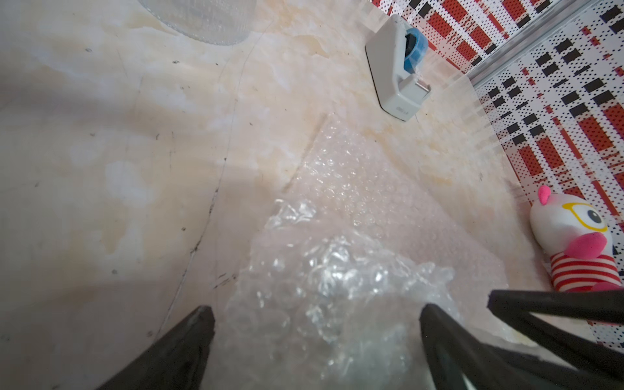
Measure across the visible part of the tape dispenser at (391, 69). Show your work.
Actual size ≈ 6.2 cm
Endpoints: (371, 75), (421, 62)
Size in pixels = √((421 − 371)² + (75 − 62)²) = 52 px
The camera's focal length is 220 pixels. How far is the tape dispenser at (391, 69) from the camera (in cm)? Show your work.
Depth = focal length × actual size / size in pixels = 220 × 6.2 / 52 = 26.2 cm
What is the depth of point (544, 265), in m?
0.361
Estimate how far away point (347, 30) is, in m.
0.298
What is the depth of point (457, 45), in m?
0.535
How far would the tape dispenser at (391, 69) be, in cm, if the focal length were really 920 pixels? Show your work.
Depth = focal length × actual size / size in pixels = 920 × 6.2 / 52 = 109.7 cm
